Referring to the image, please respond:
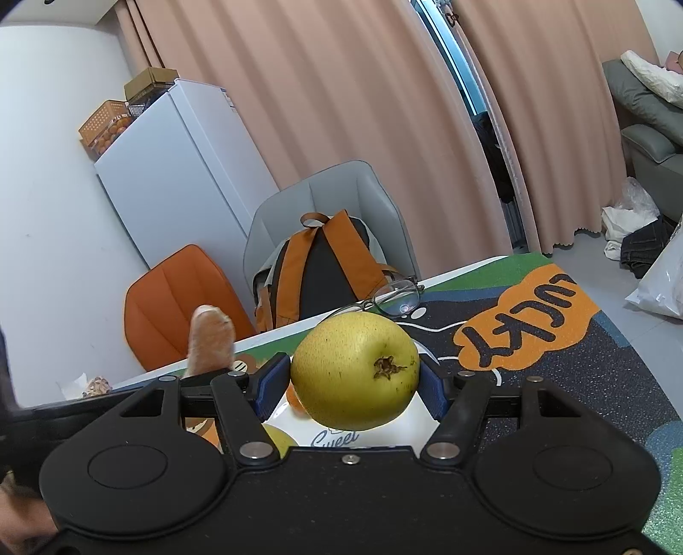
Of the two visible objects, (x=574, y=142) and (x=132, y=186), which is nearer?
(x=132, y=186)

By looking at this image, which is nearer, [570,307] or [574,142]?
[570,307]

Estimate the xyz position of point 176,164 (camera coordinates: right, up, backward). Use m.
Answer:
(-0.613, 0.414, -0.942)

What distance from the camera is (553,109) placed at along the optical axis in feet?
3.603

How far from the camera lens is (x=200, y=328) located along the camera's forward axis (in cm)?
18.3

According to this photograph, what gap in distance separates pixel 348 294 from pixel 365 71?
1.064m

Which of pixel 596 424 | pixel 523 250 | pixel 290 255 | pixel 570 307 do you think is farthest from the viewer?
pixel 523 250

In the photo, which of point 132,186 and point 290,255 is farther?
point 132,186

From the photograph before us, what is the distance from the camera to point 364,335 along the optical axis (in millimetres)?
118

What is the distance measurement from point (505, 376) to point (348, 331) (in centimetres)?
17.4

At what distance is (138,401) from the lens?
71 mm

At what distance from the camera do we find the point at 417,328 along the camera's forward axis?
337 millimetres

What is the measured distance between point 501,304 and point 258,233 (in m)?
0.708

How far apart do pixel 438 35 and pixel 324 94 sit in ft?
2.084

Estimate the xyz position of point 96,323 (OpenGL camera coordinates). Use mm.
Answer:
(-881, -142, -835)

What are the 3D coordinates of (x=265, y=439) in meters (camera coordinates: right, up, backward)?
(-0.018, -0.034, -0.061)

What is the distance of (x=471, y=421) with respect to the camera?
6.7cm

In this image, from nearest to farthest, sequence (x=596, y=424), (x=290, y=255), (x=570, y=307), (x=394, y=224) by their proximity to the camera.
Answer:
(x=596, y=424), (x=570, y=307), (x=394, y=224), (x=290, y=255)

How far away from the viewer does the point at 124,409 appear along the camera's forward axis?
0.065 m

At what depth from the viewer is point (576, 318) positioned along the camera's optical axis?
0.763 ft

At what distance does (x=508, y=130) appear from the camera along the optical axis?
117.7 cm

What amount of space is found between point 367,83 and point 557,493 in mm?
1449

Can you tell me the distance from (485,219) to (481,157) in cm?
29.4
